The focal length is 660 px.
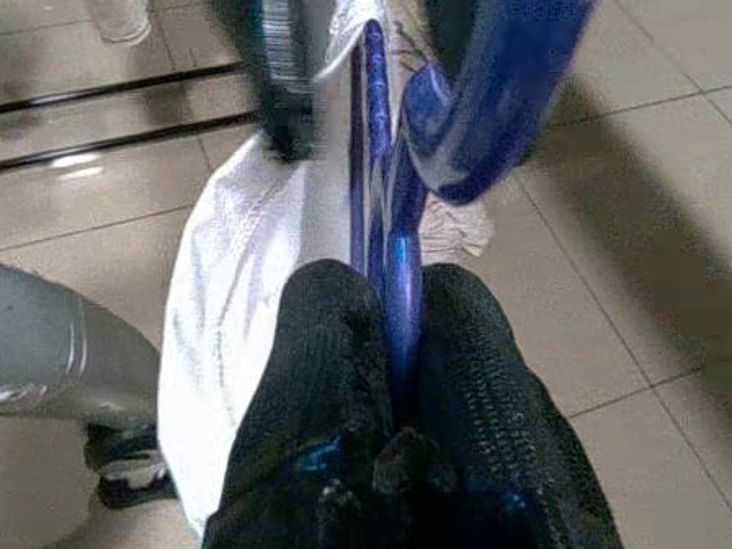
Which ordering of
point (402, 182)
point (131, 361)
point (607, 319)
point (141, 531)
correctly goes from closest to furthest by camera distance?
point (402, 182) < point (131, 361) < point (141, 531) < point (607, 319)

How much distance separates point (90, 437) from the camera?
2.037ft

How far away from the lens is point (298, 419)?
0.208ft

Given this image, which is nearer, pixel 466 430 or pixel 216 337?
pixel 466 430

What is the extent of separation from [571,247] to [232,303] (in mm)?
1121

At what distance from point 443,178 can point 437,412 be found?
0.080 ft

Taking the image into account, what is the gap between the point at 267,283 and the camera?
0.174m

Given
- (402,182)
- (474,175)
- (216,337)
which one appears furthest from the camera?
(216,337)

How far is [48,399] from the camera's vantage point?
46.6 centimetres

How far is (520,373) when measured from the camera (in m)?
0.071

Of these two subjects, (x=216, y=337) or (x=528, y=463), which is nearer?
(x=528, y=463)

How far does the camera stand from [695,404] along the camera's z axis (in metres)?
1.081

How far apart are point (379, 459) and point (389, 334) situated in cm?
1.9

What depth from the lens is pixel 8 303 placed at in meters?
0.424

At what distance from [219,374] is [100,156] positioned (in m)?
1.207

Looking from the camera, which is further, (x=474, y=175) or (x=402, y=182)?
(x=402, y=182)

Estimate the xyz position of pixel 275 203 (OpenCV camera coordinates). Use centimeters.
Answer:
(-2.4, -1.8, 17.0)

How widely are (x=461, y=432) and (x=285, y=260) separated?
11.4 cm

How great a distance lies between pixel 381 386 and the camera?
0.069 meters

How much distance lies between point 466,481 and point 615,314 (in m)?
1.171

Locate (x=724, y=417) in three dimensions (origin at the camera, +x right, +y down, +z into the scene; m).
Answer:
(0.572, 0.228, 1.074)

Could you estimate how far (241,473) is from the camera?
0.208ft

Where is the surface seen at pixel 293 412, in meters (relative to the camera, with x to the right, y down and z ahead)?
(-0.007, 0.013, 0.064)
